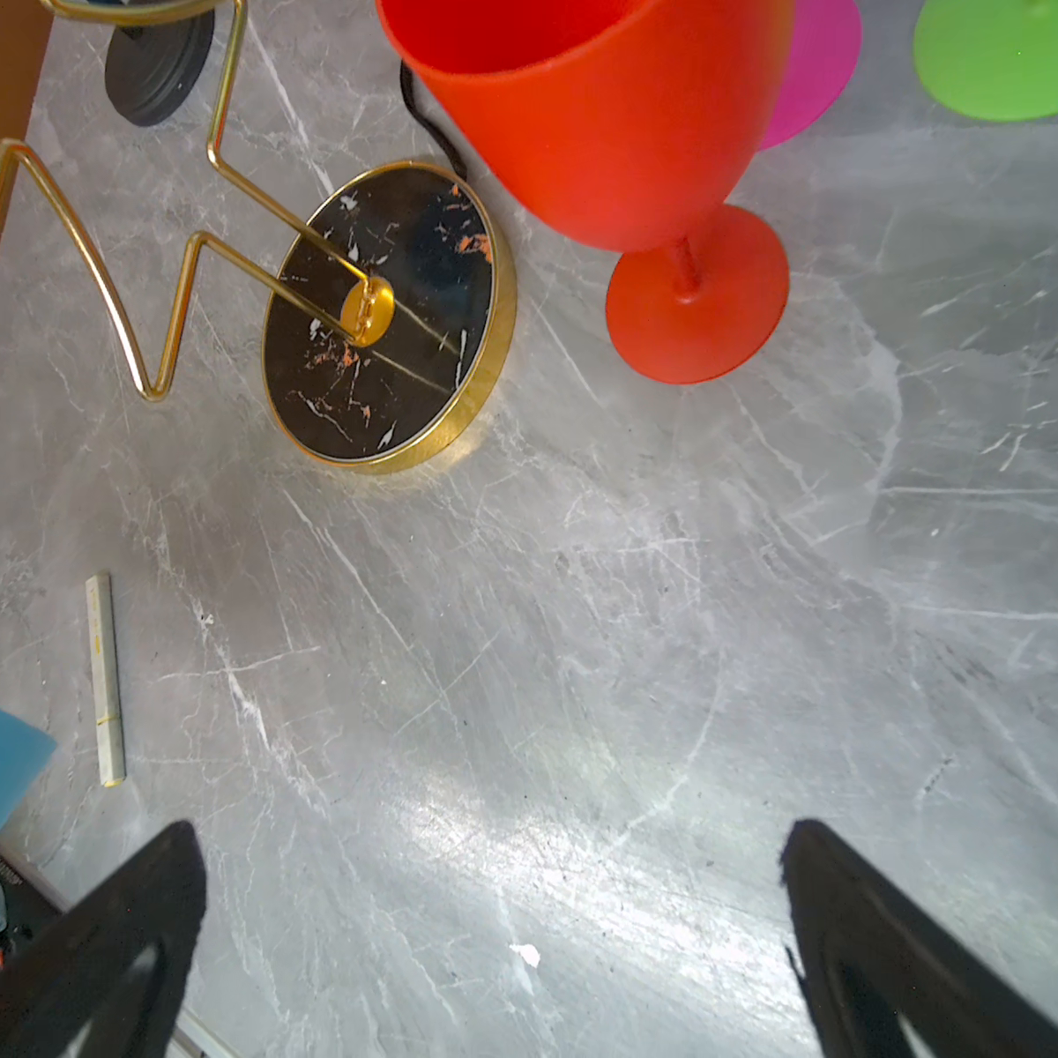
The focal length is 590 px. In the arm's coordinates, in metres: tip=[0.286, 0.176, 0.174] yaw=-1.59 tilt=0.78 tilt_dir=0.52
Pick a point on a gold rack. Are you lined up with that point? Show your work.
Gold rack: at (358, 324)
Spot straight below the gripper: (682, 723)
Offset right in the image ≈ -0.149 m
Offset up in the image ≈ 0.180 m
Image right, in the arm's axes = (cos(yaw), sin(yaw)) = (cos(-1.59), sin(-1.59)) = (-0.019, -1.000)
Image up, in the arm's axes = (-sin(yaw), cos(yaw)) = (1.000, -0.019)
Move = offset right × image right + offset up × image up = -0.149 × (-0.019, -1.000) + 0.180 × (1.000, -0.019) = (0.183, 0.146) m
Goal = tip + move = (0.286, 0.176) + (0.183, 0.146) = (0.469, 0.322) m
Distance to move = √(0.183² + 0.146²) = 0.234 m
Lined up (within 0.02 m)? 0.234 ≥ 0.02, so no
